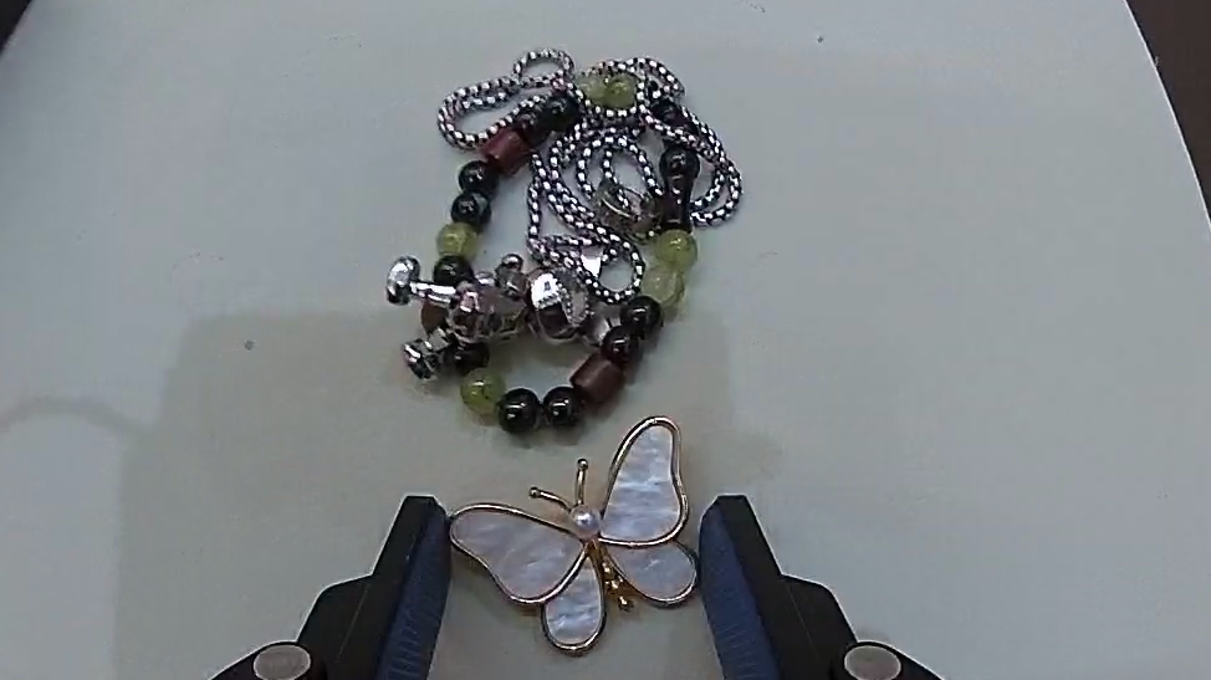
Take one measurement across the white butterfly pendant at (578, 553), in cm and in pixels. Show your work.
True span ≈ 3.4 cm
Opposite edges: (501, 590), (687, 501)
Span in pixels = √((687 − 501)² + (590 − 501)²) = 206 px
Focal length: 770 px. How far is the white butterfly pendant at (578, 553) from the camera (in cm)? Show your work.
Depth = focal length × true span / span in pixels = 770 × 3.4 / 206 = 12.7 cm
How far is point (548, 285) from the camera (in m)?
0.136
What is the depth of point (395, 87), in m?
0.163
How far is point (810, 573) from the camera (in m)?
0.123
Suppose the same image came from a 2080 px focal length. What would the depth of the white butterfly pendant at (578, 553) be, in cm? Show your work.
Depth = focal length × true span / span in pixels = 2080 × 3.4 / 206 = 34.3 cm
